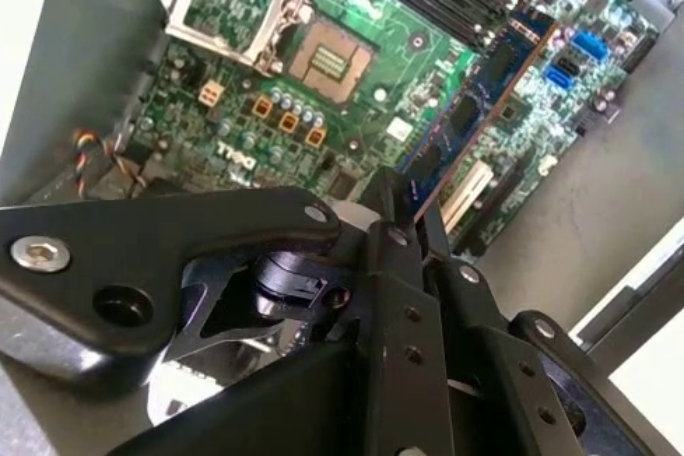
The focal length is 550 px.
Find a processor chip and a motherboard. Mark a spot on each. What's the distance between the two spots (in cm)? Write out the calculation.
Processor chip: pixel (332, 60), depth ≈ 32.9 cm
Motherboard: pixel (335, 11), depth ≈ 31.6 cm
Difference across the image ≈ 2.5 cm
Depth difference = 32.9 − 31.6 = 1.3 cm
Total distance = √(difference across the image² + depth difference²) = √(2.5² + 1.3²) = 2.8 cm
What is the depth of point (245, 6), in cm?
31.3
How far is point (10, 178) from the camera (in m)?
0.226
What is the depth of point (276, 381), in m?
0.076
